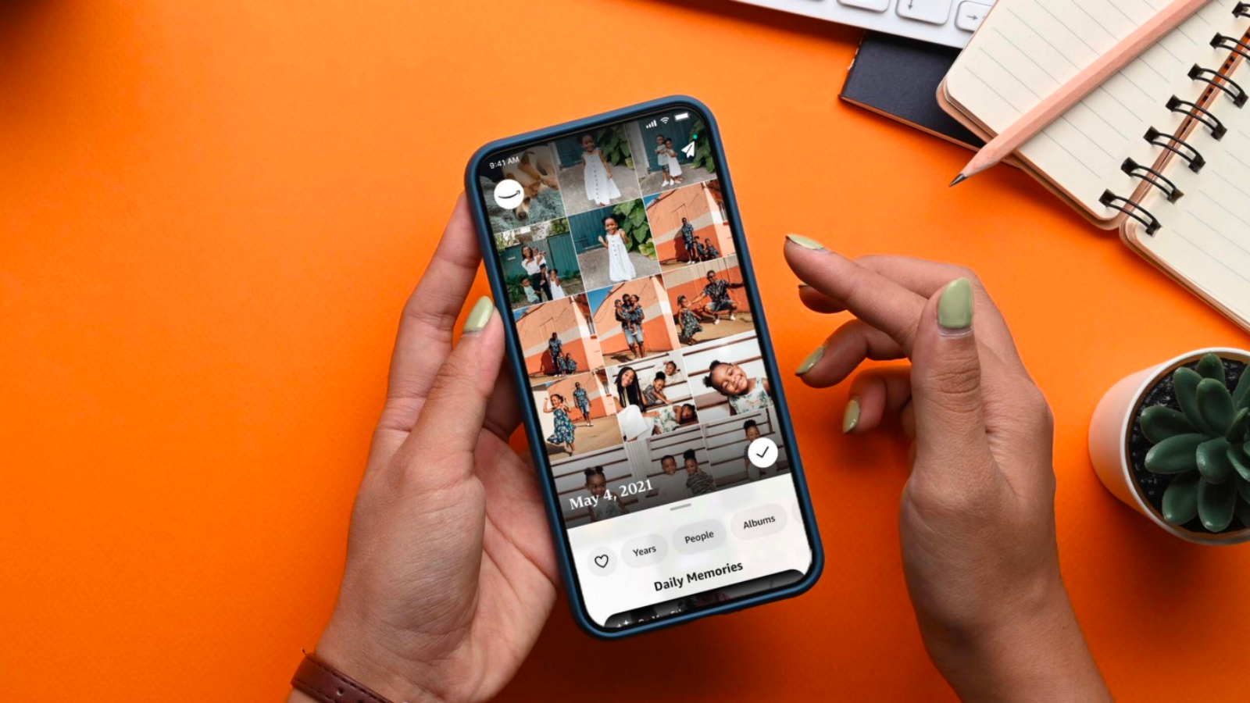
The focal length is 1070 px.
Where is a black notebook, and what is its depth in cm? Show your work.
Pixel: (905, 84)
Edge pixels: (859, 49), (984, 143)
Size in the image = √((984 − 859)² + (143 − 49)²) = 156 px
True size ≈ 5.4 cm
Depth = focal length × true size / size in the image = 1070 × 5.4 / 156 = 37.0 cm
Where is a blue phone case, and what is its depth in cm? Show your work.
Pixel: (525, 388)
Edge pixels: (574, 122), (701, 617)
Size in the image = √((701 − 574)² + (617 − 122)²) = 511 px
True size ≈ 15.4 cm
Depth = focal length × true size / size in the image = 1070 × 15.4 / 511 = 32.2 cm
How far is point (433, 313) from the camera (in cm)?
34.3
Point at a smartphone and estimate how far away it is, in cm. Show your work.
Pixel: (645, 367)
Edge pixels: (585, 119), (705, 615)
Size in the image = √((705 − 585)² + (615 − 119)²) = 510 px
True size ≈ 15.4 cm
Depth = focal length × true size / size in the image = 1070 × 15.4 / 510 = 32.3 cm
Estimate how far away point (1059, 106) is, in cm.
35.2
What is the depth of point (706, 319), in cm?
32.4
